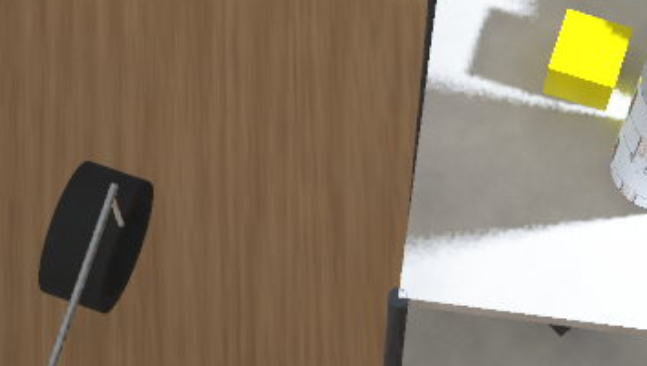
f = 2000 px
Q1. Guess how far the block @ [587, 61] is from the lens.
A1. Close to 1146 mm.

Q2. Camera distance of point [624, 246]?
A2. Close to 1149 mm.

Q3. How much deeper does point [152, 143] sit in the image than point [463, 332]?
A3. By about 301 mm.

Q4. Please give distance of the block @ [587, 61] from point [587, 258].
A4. 112 mm or so.

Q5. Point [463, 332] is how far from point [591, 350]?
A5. Approximately 86 mm.

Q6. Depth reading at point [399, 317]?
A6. The camera is 1161 mm from point [399, 317].

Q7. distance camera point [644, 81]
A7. Approximately 1041 mm.

